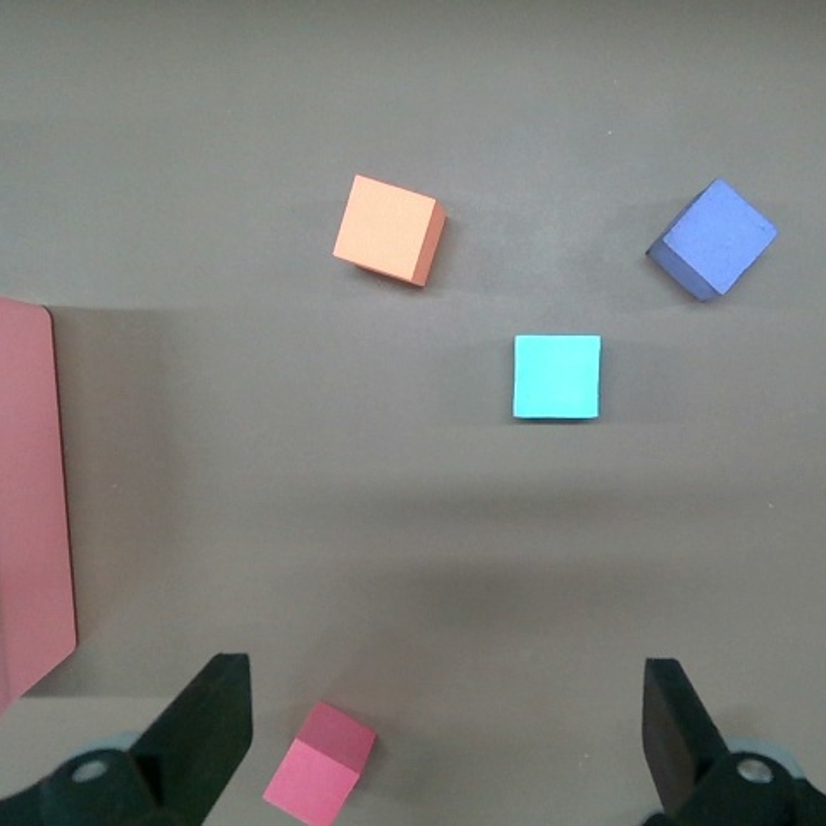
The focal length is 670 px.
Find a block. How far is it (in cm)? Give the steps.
Pixel: (718, 236)
Endpoints: (681, 214), (744, 270)
Span in pixels = √((744 − 681)² + (270 − 214)²) = 84 px
Real span ≈ 5.9 cm
Depth = focal length × real span ÷ span in pixels = 670 × 5.9 ÷ 84 = 47.1 cm
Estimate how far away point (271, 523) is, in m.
0.558
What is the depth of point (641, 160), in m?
0.519
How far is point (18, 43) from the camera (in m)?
0.526
